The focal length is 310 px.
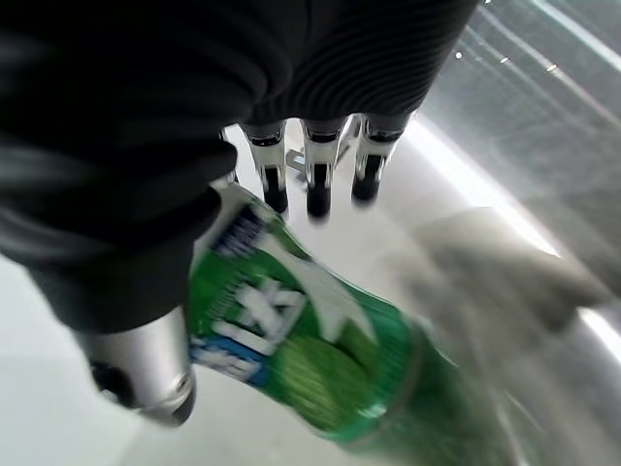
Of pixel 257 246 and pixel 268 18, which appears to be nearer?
pixel 268 18

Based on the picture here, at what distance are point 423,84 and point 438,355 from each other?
92 millimetres

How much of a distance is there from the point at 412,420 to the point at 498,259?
19.8 cm

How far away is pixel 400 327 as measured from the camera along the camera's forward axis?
0.10 meters

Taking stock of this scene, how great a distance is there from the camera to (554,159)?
23.2 cm

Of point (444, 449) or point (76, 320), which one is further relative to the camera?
point (444, 449)

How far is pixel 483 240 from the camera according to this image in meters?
0.25

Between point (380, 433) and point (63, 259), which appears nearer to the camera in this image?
point (63, 259)

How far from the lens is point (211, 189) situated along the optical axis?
2.46 inches

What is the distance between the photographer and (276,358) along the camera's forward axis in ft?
0.30

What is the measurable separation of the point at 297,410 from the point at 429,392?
4.8 cm

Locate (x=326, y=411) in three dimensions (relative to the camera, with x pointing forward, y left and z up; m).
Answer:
(0.090, -0.009, -0.048)

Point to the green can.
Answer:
(310, 349)

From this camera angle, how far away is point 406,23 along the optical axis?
0.05 metres

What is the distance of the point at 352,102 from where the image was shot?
7.6cm

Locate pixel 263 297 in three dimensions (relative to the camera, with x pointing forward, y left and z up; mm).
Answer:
(87, 9, -14)

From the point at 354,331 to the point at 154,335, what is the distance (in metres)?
0.06

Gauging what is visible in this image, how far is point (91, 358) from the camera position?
66 millimetres
